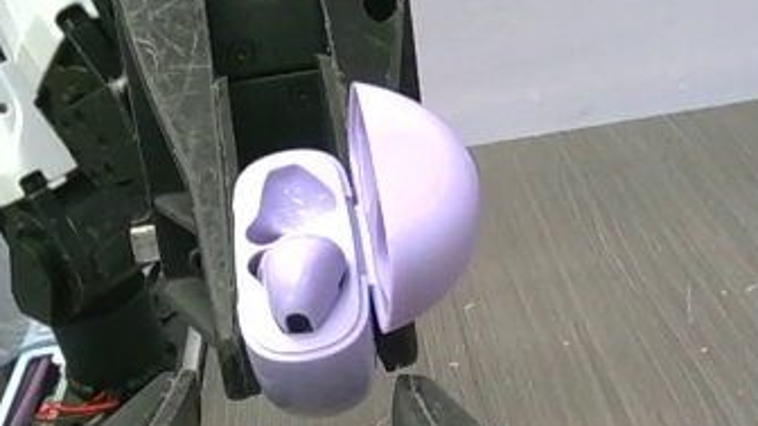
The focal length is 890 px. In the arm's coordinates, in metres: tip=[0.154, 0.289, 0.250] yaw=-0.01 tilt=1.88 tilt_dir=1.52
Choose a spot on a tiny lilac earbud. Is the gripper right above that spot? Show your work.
Tiny lilac earbud: at (305, 267)
Spot straight below the gripper: (293, 388)
Error right in the image ≈ 0.006 m
Error up in the image ≈ -0.003 m
Image right, in the arm's axes = (cos(yaw), sin(yaw)) = (cos(-0.01), sin(-0.01)) = (1.000, -0.010)
Image up, in the arm's axes = (-sin(yaw), cos(yaw)) = (0.010, 1.000)
Move = error right * image right + error up * image up = 0.006 * (1.000, -0.010) + (-0.003) * (0.010, 1.000) = (0.006, -0.003) m
New position = tip + move = (0.154, 0.289) + (0.006, -0.003) = (0.160, 0.286) m
Length of the move = sqrt(0.006^2 + (-0.003)^2) = 0.007 m
Lined up (within 0.02 m)? 0.007 < 0.02, so yes
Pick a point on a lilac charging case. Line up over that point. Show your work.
Lilac charging case: at (350, 251)
Spot straight below the gripper: (293, 388)
Error right in the image ≈ 0.013 m
Error up in the image ≈ 0.005 m
Image right, in the arm's axes = (cos(yaw), sin(yaw)) = (cos(-0.01), sin(-0.01)) = (1.000, -0.010)
Image up, in the arm's axes = (-sin(yaw), cos(yaw)) = (0.010, 1.000)
Move = error right * image right + error up * image up = 0.013 * (1.000, -0.010) + 0.005 * (0.010, 1.000) = (0.013, 0.005) m
New position = tip + move = (0.154, 0.289) + (0.013, 0.005) = (0.167, 0.294) m
Length of the move = sqrt(0.013^2 + 0.005^2) = 0.014 m
Lined up to begin with (within 0.02 m)? 0.014 < 0.02, so yes
